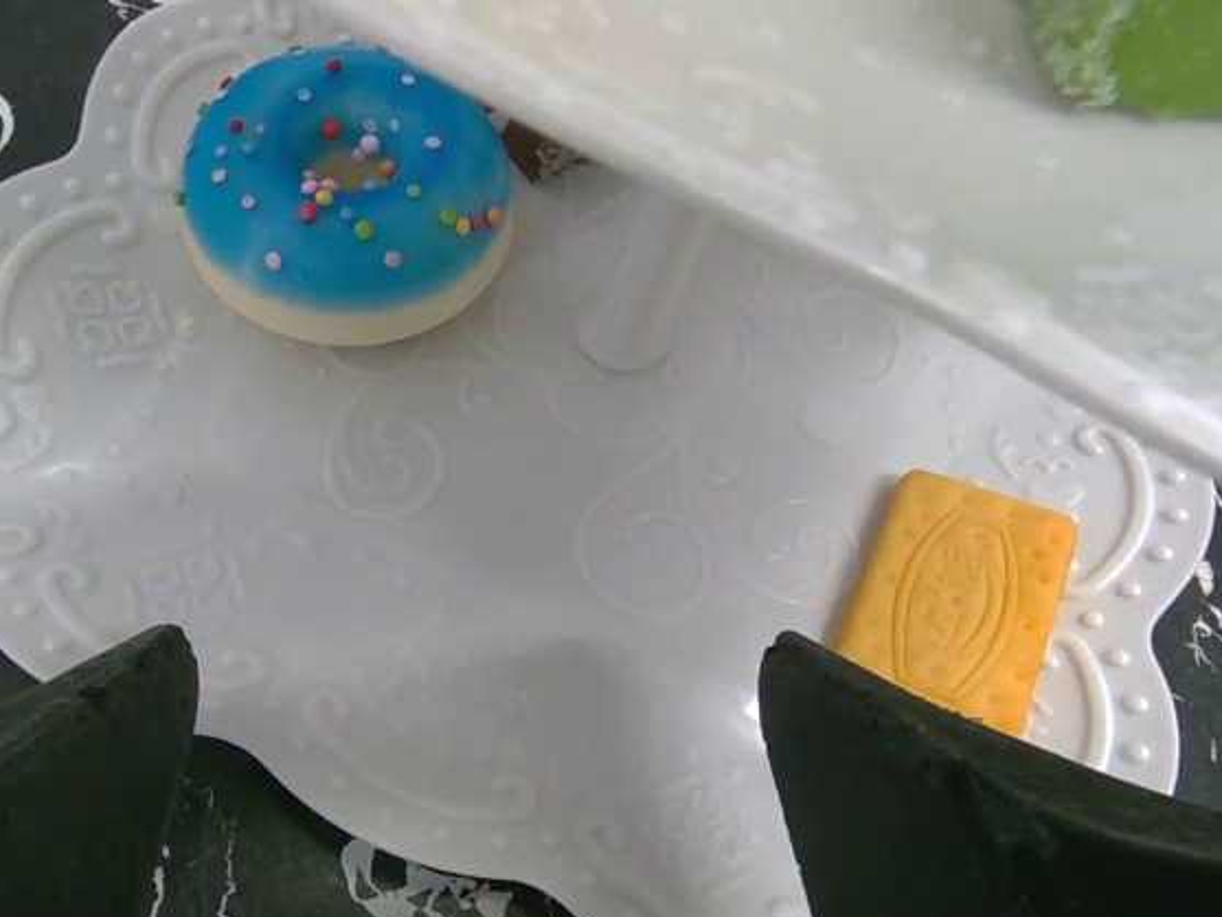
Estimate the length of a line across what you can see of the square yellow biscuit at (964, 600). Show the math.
True size ≈ 3.5 cm
Endpoints: (868, 568), (1051, 629)
Apparent size = √((1051 - 868)² + (629 - 568)²) = 193 px
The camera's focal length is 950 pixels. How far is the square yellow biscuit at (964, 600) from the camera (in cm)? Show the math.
Distance = focal length × true size / apparent size = 950 × 3.5 / 193 = 17.2 cm
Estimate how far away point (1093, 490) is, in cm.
19.8
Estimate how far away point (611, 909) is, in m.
0.156
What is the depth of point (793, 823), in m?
0.135
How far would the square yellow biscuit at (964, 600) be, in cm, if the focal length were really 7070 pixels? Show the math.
Distance = focal length × true size / apparent size = 7070 × 3.5 / 193 = 128.2 cm
